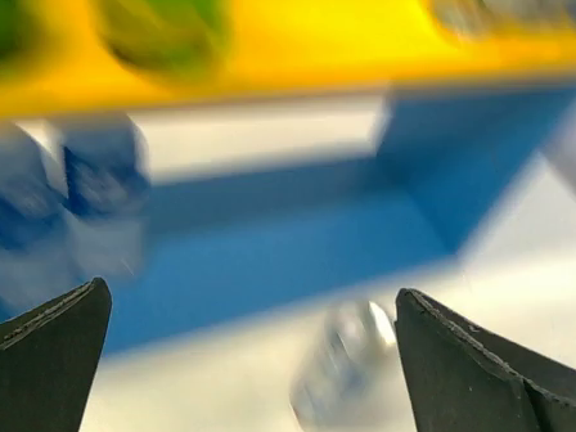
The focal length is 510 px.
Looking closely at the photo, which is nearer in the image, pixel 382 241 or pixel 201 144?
pixel 382 241

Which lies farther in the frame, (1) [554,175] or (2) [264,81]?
(1) [554,175]

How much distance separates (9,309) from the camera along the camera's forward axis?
0.41 metres

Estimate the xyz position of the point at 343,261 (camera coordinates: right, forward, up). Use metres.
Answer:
(0.062, 0.564, -0.051)

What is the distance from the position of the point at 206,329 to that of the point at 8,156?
235mm

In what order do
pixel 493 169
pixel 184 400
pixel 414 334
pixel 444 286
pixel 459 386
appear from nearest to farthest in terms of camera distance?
1. pixel 459 386
2. pixel 414 334
3. pixel 184 400
4. pixel 493 169
5. pixel 444 286

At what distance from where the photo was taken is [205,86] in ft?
0.85

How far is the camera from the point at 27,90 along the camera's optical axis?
0.22m

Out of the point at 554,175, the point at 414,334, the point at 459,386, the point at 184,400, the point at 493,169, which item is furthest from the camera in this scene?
the point at 554,175

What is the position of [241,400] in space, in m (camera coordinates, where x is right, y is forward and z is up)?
(-0.042, 0.441, -0.165)

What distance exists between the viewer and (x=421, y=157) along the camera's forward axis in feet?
2.05

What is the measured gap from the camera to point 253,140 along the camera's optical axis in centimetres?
67.5

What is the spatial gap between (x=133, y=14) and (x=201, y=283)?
318mm

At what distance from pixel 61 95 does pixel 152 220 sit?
1.063ft

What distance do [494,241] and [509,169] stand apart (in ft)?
0.60

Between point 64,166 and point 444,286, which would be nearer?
point 64,166

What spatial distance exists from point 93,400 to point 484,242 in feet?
1.64

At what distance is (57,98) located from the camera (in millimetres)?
224

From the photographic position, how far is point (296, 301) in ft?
1.69

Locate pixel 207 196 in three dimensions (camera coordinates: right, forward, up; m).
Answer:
(-0.093, 0.582, 0.023)

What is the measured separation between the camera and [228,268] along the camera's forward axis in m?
0.52

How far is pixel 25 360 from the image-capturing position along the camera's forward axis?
0.321 feet

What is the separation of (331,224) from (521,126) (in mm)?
225
